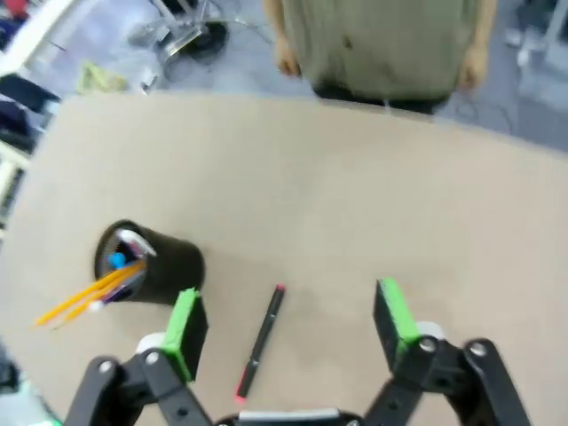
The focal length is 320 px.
Operator: When you look at this picture and think about how far things are from the camera, which would you say is nearer, the spot at [311, 311] or the spot at [452, 328]? Reply in plain English.
Robot: From the camera's viewpoint, the closer of the spot at [311, 311] and the spot at [452, 328] is the spot at [452, 328].
Operator: Please compare the spot at [492, 208] and the spot at [375, 160] and say which is nearer to the camera. Reply in plain English.
Robot: Between the spot at [375, 160] and the spot at [492, 208], the nearer to the camera turns out to be the spot at [492, 208].
Operator: Which has the lower depth value, the spot at [233, 335] or the cup at [152, 262]? Reply in plain English.
Robot: Comparing how far the spot at [233, 335] and the cup at [152, 262] are from the camera, the nearer is the cup at [152, 262].
Operator: From this vantage point, how far off is the spot at [394, 213] in centimeters? Reply in plain English.
Robot: The estimated depth of the spot at [394, 213] from the camera is 30.9 cm.
Operator: If I'm looking through this camera, how far away is the spot at [405, 147] in centimeters? Reply in plain English.
Robot: The depth at the spot at [405, 147] is 32.6 cm.
Operator: What distance is there between the cup at [152, 262] and the spot at [311, 311] in centimeters? Reply in plain English.
Robot: In the real scene, the cup at [152, 262] and the spot at [311, 311] are separated by 15.8 cm, point to point.
